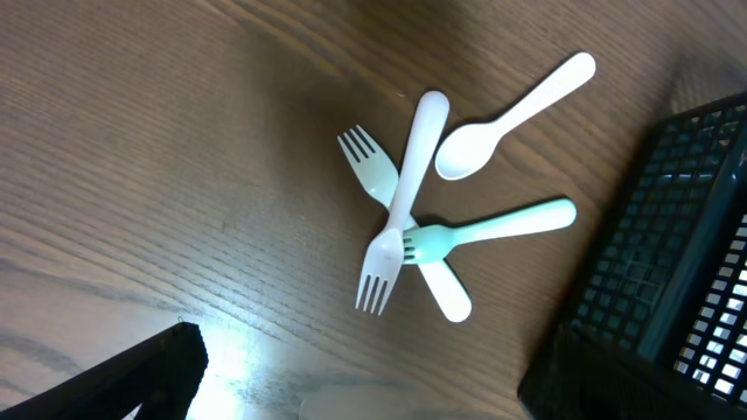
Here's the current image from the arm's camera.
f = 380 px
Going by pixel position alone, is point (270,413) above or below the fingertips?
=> below
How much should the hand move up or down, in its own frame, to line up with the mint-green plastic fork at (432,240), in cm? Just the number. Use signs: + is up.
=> -6.4
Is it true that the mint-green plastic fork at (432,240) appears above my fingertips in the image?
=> yes
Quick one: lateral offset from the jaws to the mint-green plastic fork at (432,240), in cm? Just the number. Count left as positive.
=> -4.0
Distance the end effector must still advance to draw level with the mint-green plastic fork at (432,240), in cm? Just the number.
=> 15.8
